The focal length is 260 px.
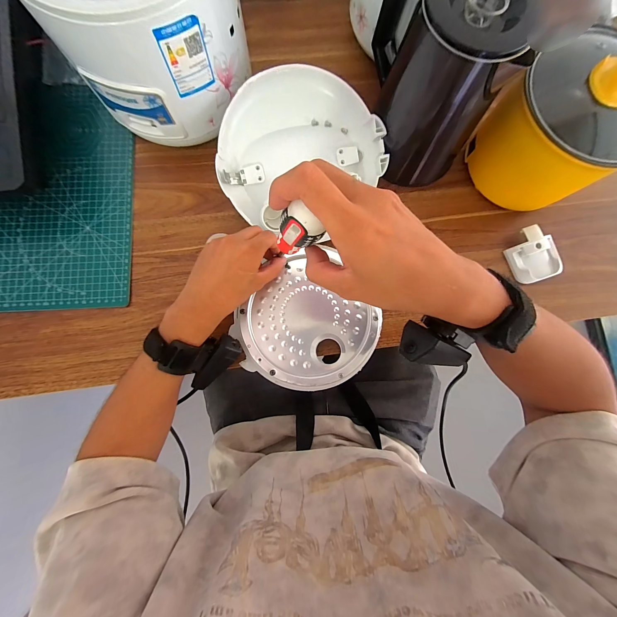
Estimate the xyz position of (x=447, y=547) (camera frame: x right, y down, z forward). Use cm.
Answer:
(11.5, 19.7, 21.8)

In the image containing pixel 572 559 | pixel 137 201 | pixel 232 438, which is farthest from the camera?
pixel 232 438

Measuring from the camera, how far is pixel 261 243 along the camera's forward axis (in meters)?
0.296

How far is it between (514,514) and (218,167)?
0.494 metres

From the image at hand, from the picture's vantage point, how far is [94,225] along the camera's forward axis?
1.230 ft

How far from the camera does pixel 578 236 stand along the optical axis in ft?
1.329

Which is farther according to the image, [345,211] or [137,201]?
[137,201]

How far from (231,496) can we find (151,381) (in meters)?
0.208

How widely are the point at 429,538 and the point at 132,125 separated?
56.0 centimetres

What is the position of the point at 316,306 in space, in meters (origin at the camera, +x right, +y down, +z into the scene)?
(0.010, -0.003, 0.362)

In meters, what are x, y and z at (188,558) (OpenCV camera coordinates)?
(-0.109, 0.229, 0.242)

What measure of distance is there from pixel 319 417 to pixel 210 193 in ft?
1.309

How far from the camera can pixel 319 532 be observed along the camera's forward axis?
0.889 ft

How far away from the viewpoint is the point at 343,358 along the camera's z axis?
0.352 meters

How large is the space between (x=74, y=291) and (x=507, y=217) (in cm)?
64.2

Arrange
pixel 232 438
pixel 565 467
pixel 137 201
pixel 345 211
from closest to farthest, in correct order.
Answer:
1. pixel 345 211
2. pixel 565 467
3. pixel 137 201
4. pixel 232 438

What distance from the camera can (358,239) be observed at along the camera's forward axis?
15.8cm

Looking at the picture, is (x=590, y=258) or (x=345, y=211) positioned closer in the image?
(x=345, y=211)

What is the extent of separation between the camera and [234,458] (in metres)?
0.424

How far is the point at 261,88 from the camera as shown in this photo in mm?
327

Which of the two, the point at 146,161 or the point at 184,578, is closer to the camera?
the point at 184,578

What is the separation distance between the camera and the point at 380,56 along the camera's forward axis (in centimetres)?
36.3

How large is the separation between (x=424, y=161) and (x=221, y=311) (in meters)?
0.363
